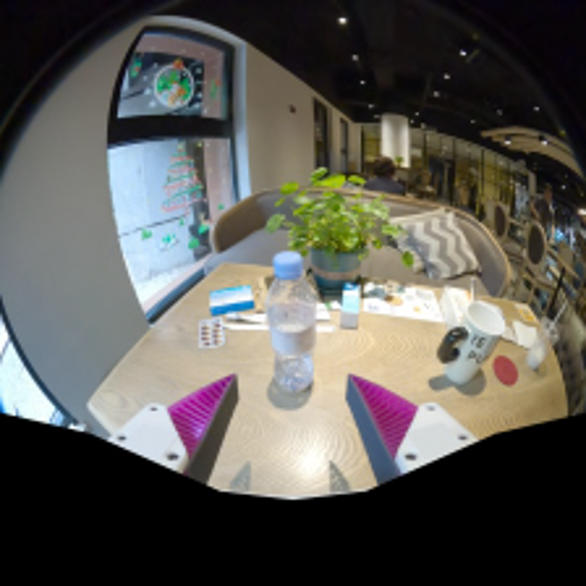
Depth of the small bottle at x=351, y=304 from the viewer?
~18.4in.

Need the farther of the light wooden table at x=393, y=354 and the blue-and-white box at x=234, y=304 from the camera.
The blue-and-white box.

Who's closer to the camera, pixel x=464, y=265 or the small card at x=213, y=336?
The small card at x=213, y=336.

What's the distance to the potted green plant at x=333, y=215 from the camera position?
~19.2in.

